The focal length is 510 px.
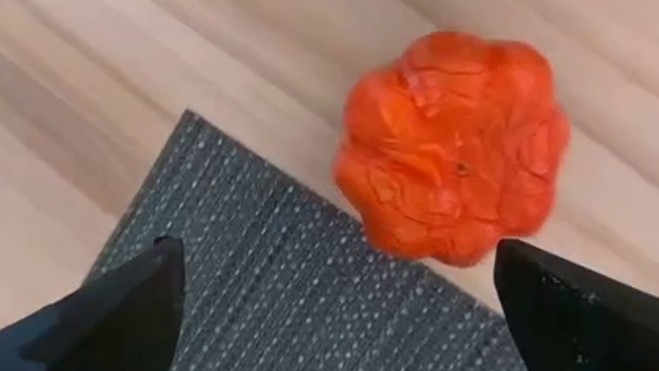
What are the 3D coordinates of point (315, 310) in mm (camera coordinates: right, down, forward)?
(-6, 53, 221)

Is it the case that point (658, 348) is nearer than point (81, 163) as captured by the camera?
Yes

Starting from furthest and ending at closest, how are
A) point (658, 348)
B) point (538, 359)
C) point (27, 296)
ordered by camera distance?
point (27, 296) > point (538, 359) > point (658, 348)

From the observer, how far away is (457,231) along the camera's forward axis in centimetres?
16.4

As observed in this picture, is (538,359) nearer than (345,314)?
Yes

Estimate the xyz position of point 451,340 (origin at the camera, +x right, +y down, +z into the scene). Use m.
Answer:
(0.050, 0.064, 0.218)

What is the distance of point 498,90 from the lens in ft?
0.51

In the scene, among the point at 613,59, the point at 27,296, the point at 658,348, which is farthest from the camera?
the point at 27,296

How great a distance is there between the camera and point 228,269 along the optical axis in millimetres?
223

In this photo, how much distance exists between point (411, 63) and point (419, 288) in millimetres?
100

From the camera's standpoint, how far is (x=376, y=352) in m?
0.22

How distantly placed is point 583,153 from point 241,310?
157 millimetres

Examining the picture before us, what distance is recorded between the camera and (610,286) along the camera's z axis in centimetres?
8.4

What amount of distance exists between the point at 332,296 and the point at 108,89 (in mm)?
135

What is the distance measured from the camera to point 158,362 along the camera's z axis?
0.09m

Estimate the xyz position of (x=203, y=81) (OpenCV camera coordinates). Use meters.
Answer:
(-0.055, -0.045, 0.219)

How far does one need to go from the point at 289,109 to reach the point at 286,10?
0.04 metres

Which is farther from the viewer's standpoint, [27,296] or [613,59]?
[27,296]

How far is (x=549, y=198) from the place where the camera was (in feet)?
0.55

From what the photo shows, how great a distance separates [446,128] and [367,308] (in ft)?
0.32

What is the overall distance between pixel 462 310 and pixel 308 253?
0.222ft

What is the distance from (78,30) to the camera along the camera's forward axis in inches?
8.72

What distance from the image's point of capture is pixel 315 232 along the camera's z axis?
21.9cm
